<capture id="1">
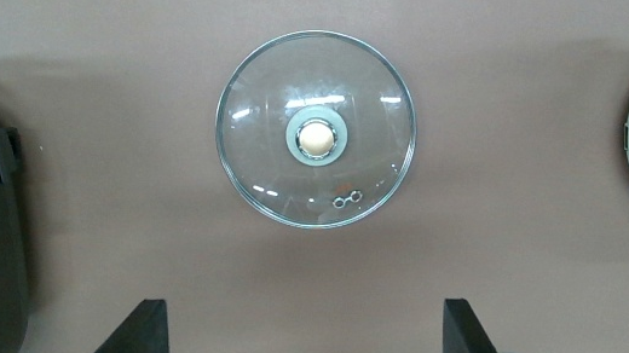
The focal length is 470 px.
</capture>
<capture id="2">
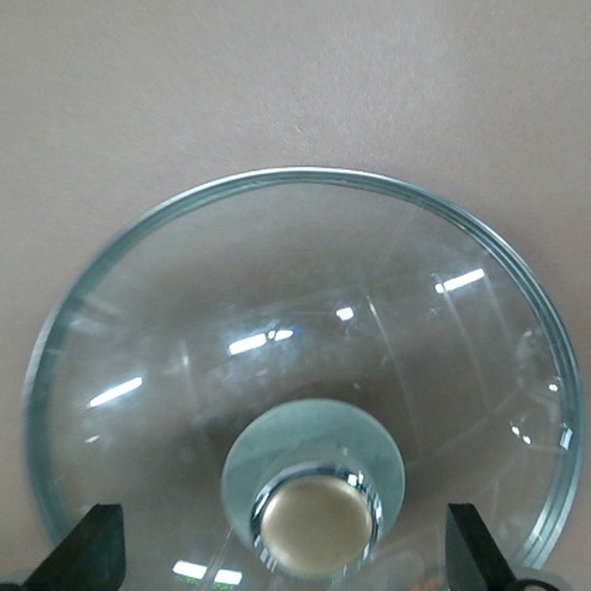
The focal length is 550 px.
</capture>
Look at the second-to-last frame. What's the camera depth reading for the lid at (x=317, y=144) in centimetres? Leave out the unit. 50.3
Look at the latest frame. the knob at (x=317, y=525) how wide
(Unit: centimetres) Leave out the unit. 6.1
